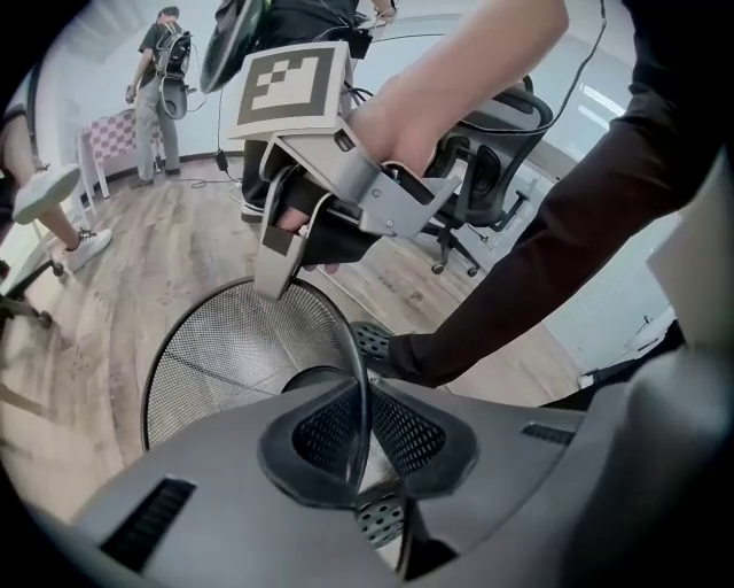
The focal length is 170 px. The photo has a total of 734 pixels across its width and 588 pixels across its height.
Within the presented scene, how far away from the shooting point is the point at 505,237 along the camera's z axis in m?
1.247

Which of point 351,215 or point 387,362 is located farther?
point 387,362

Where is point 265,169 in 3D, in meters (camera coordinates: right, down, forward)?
(-0.051, -0.066, 0.072)

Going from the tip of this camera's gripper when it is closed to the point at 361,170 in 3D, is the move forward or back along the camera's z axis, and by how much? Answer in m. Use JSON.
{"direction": "back", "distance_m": 0.031}

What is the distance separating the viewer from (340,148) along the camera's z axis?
2.75 inches

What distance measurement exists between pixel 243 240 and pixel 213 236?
154 millimetres

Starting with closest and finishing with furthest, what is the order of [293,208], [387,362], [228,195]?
[293,208], [387,362], [228,195]

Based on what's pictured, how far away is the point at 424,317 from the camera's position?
650mm

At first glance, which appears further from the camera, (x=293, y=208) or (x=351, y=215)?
(x=351, y=215)

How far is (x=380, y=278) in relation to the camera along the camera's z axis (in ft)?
2.413

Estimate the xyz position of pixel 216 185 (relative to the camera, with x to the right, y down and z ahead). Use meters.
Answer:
(-1.152, -0.859, 0.982)

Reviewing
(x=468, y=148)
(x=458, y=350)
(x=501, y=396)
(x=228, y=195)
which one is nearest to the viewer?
(x=458, y=350)

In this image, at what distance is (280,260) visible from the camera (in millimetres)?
109

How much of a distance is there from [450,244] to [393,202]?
117.3 cm

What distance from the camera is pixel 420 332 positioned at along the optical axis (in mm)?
590

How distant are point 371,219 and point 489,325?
0.276m

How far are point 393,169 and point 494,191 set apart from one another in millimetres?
899

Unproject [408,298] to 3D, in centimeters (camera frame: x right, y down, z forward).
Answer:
(19.4, 1.6, 70.3)

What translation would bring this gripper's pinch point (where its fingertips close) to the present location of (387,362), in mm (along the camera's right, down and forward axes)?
(51, 110, 286)

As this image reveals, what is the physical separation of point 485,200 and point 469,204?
0.084 metres

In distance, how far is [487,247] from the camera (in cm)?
130.8

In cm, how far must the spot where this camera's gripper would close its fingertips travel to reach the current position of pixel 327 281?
53.8

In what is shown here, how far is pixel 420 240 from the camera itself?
1224 millimetres

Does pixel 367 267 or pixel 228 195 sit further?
pixel 228 195

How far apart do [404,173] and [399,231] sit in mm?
40

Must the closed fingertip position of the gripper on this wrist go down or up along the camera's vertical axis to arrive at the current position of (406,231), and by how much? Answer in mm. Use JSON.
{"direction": "up", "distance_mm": 97}

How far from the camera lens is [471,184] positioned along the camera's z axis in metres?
0.646
